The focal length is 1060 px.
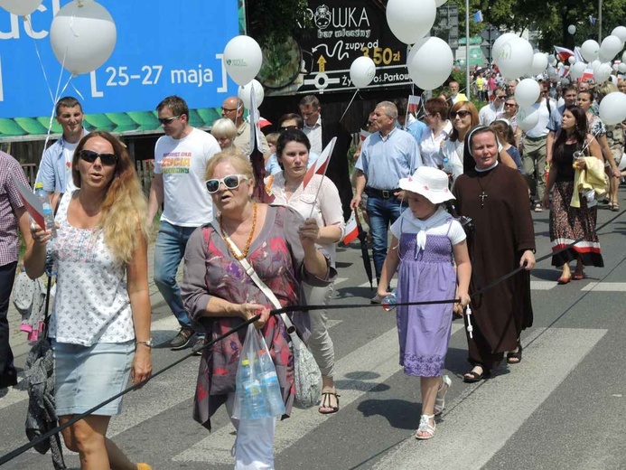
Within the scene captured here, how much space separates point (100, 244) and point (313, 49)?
16.8 metres

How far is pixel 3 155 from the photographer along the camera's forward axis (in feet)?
22.5

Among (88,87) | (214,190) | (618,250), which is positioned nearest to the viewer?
(214,190)

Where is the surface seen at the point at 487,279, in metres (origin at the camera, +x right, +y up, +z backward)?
(1.24, -0.32, -7.52)

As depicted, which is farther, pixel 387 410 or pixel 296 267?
pixel 387 410

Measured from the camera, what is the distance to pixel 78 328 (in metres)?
4.56

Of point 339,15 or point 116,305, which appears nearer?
point 116,305

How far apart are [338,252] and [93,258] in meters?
9.53

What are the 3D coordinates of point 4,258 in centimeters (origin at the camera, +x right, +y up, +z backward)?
(-204, -16, -700)

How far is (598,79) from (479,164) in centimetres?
1598

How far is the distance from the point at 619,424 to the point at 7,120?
10.6m

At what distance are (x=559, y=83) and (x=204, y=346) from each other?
27208 mm

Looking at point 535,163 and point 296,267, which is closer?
point 296,267

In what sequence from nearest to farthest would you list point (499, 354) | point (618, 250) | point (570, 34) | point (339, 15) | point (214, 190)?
point (214, 190) → point (499, 354) → point (618, 250) → point (339, 15) → point (570, 34)

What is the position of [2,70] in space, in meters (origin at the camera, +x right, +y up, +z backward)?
(-4.28, 2.27, -14.57)

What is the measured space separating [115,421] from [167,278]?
222 centimetres

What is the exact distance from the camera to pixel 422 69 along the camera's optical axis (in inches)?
417

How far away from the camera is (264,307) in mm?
4453

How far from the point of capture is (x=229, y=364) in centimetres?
454

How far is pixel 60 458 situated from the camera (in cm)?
484

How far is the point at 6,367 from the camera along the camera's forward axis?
7.27 metres

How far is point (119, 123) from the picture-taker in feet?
52.0

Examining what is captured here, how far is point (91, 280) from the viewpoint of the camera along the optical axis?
15.0ft
